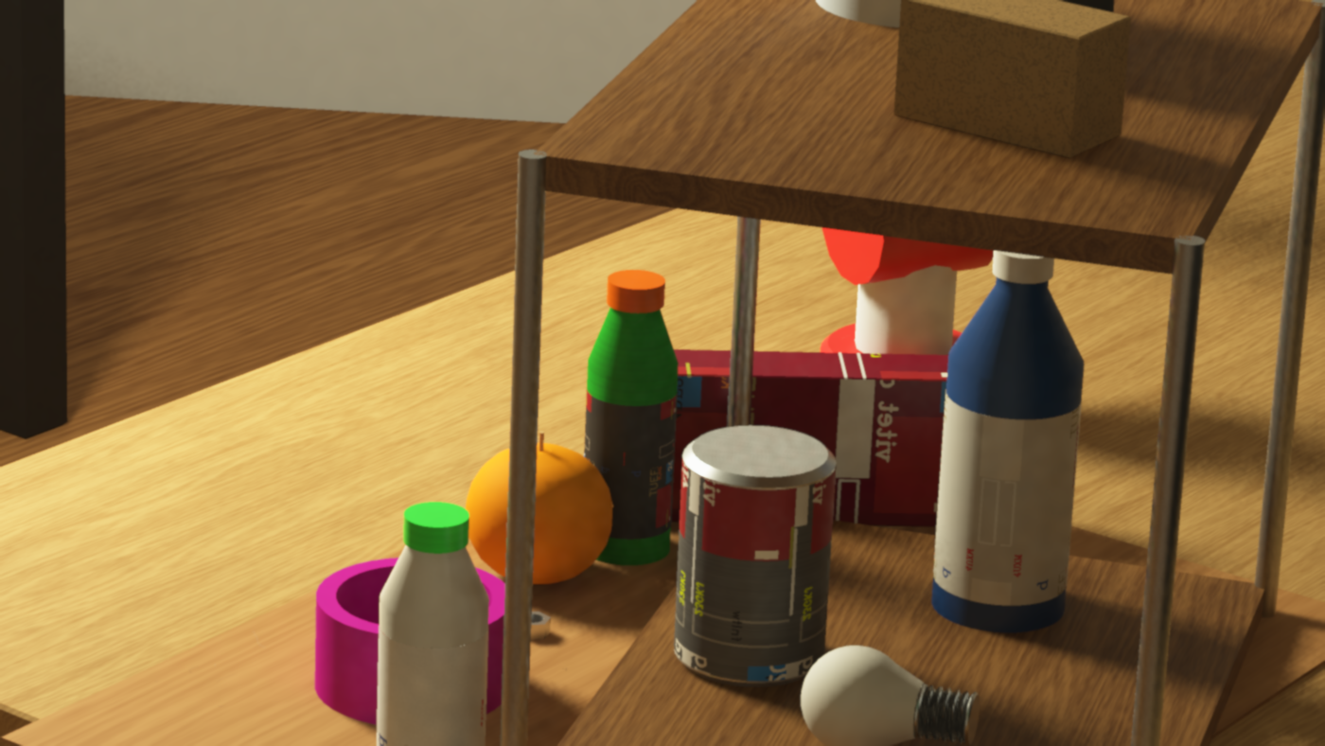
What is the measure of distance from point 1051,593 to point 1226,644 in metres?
0.091

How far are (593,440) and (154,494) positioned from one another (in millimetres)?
254

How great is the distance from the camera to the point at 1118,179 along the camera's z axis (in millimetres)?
1891

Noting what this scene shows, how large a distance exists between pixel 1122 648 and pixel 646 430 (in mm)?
274

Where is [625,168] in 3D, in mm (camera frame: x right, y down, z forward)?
(-16, -87, 1880)

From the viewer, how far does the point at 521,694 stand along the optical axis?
1975 mm

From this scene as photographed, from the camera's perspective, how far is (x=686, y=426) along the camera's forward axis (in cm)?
234.2

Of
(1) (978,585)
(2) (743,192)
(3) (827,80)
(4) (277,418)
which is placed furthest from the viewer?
(4) (277,418)

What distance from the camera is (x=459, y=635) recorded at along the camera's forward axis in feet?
6.572

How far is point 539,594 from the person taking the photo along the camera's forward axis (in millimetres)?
2266

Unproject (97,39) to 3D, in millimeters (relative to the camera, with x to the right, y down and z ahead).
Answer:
(-721, -426, 5617)

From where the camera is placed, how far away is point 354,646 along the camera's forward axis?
6.904 ft

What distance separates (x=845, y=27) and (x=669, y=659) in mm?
323

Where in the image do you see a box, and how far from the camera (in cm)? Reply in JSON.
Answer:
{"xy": [1015, 71], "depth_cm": 191.9}

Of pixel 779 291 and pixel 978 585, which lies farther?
pixel 779 291

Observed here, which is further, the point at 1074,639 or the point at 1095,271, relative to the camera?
the point at 1095,271

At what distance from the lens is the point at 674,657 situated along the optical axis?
2.161 metres

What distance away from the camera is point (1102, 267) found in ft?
9.136
